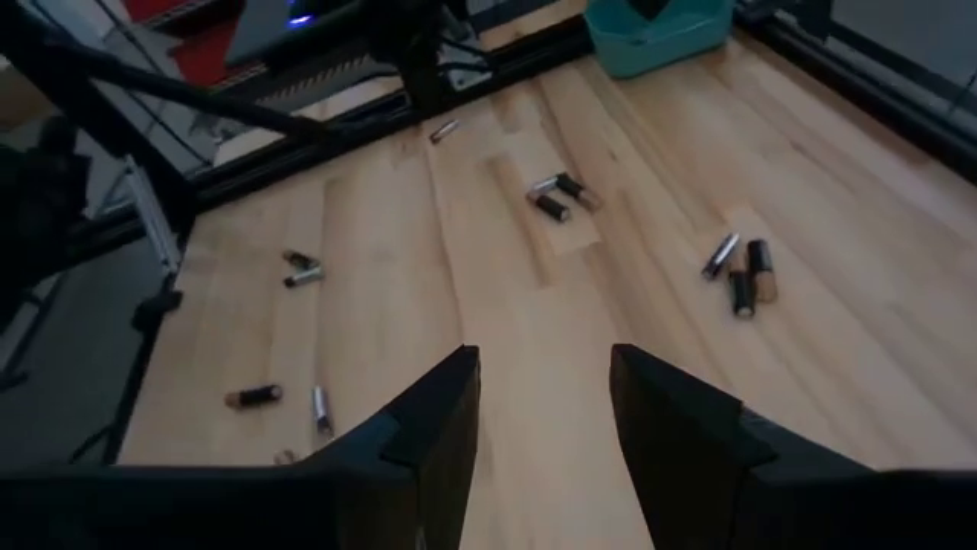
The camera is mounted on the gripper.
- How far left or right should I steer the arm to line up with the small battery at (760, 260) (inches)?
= 7.0 to the right
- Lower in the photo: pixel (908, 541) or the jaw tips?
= pixel (908, 541)
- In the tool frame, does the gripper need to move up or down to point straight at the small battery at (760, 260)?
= down
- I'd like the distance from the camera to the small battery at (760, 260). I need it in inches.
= 13.8
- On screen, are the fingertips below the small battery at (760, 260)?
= yes
